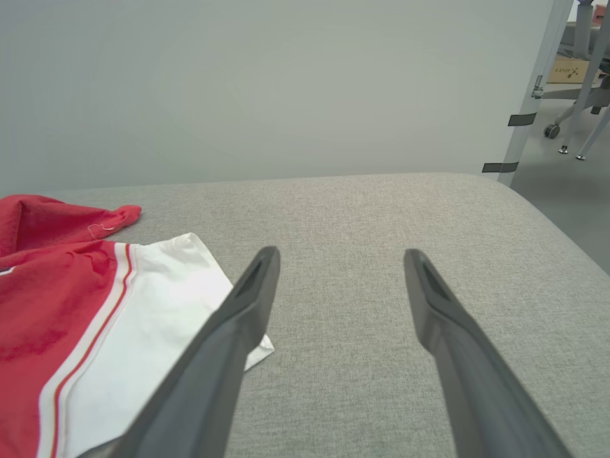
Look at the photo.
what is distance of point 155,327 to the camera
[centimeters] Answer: 22.7 centimetres.
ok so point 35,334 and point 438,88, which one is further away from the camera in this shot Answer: That would be point 438,88.
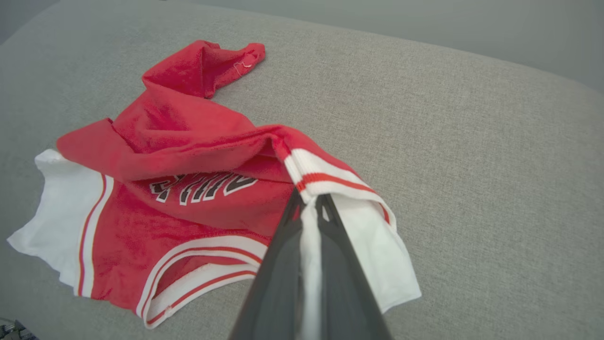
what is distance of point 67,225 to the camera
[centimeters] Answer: 23.4 centimetres.
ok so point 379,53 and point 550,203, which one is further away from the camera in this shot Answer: That would be point 379,53.
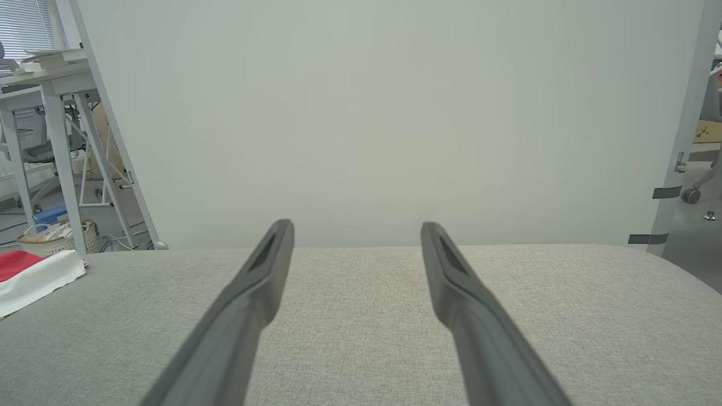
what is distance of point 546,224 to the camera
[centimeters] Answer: 64.2 centimetres.
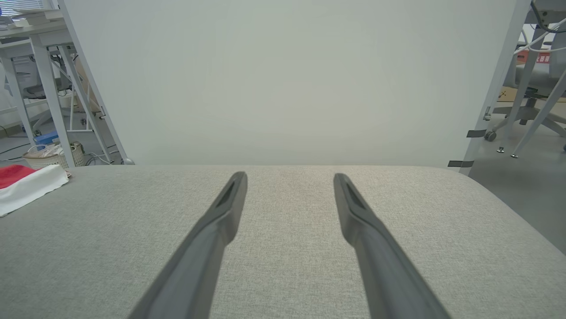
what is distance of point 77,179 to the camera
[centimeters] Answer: 48.7 centimetres.
